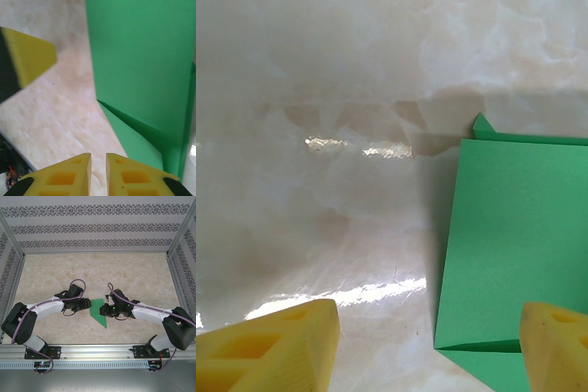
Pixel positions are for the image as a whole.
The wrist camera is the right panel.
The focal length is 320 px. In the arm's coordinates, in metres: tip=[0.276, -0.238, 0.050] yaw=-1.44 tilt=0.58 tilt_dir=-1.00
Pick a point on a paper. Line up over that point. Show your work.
Paper: pixel (547, 237)
Going straight down, the gripper lands at: (380, 267)
Gap right in the picture ≈ 0.079 m
Gap up in the picture ≈ 0.004 m
Picture right, in the arm's axes = (cos(yaw), sin(yaw)) = (cos(-1.44), sin(-1.44)) = (0.130, -0.991)
Picture up, in the arm's axes = (-sin(yaw), cos(yaw)) = (0.991, 0.130)
Move = gap right × picture right + gap up × picture up = 0.079 × (0.130, -0.991) + 0.004 × (0.991, 0.130) = (0.014, -0.078) m
Target = tip + move = (0.276, -0.238) + (0.014, -0.078) = (0.290, -0.316) m
Length of the move = √(0.014² + (-0.078)²) = 0.079 m
Lined up already (within 0.02 m)? 0.079 ≥ 0.02, so no
